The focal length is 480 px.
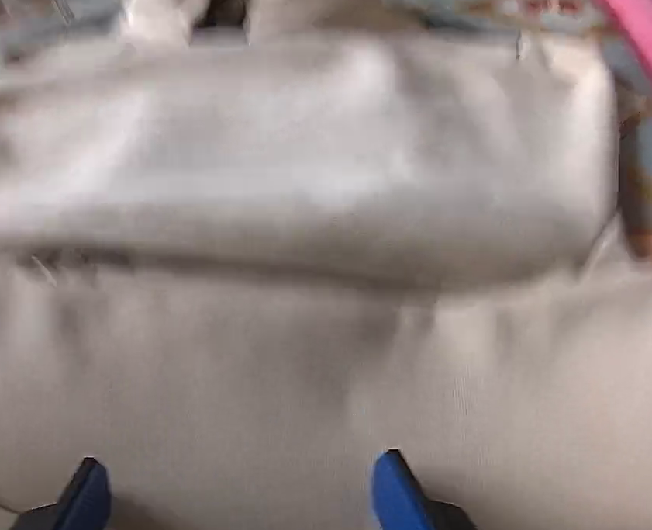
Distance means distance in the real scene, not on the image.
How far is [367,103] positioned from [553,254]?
0.115 metres

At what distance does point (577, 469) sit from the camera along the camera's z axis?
0.112m

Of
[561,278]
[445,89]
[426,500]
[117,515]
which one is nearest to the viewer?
[426,500]

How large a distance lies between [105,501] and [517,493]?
0.360ft

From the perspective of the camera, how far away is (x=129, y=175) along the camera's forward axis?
0.198 metres

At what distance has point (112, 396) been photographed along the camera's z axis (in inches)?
5.27

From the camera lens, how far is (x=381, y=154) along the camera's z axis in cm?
20.1

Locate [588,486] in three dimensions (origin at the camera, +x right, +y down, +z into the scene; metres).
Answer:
(0.076, 0.056, 0.108)

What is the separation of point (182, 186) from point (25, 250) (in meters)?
0.074

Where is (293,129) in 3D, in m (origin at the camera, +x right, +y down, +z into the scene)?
(-0.013, -0.063, 0.218)

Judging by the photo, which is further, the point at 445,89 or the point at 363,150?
the point at 445,89

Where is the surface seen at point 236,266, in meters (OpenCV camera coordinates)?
(-0.031, 0.000, 0.165)

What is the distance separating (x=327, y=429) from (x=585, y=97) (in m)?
0.227

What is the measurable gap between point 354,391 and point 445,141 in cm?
12.5

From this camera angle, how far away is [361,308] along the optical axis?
156mm

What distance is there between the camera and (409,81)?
235 millimetres

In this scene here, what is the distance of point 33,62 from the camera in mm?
309

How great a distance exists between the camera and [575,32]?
0.307 meters

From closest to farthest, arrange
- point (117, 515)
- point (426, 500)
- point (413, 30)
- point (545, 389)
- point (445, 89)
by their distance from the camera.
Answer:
point (426, 500) < point (117, 515) < point (545, 389) < point (445, 89) < point (413, 30)

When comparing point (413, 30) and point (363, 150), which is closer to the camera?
point (363, 150)

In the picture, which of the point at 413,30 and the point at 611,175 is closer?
the point at 611,175

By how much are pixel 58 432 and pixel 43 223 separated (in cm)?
9.1

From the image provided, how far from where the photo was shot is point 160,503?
0.113m
